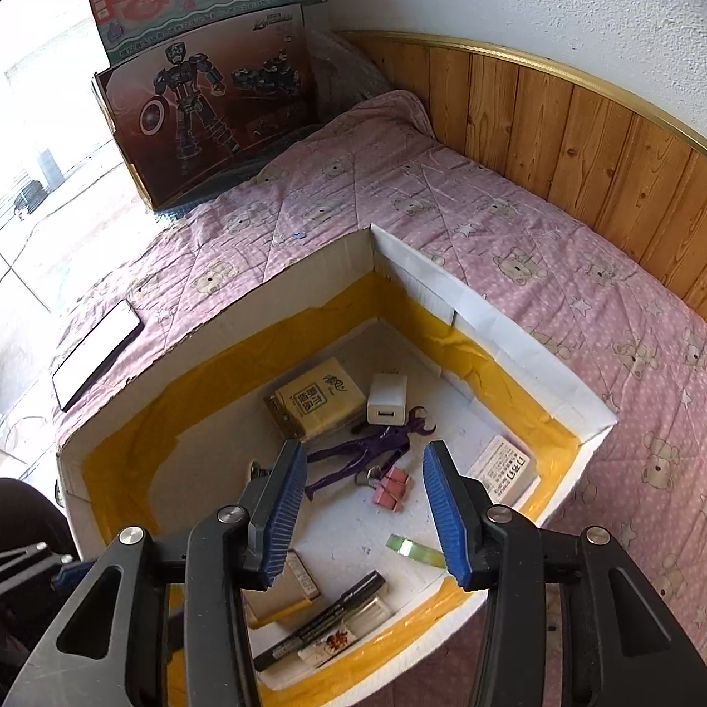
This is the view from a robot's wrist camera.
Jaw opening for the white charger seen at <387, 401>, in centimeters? It measures about 3.0 centimeters.
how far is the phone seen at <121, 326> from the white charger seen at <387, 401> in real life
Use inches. Looks like 15.0 inches.
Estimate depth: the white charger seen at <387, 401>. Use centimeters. About 26.7 centimeters from the camera.
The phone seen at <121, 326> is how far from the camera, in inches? Approximately 15.2 inches.
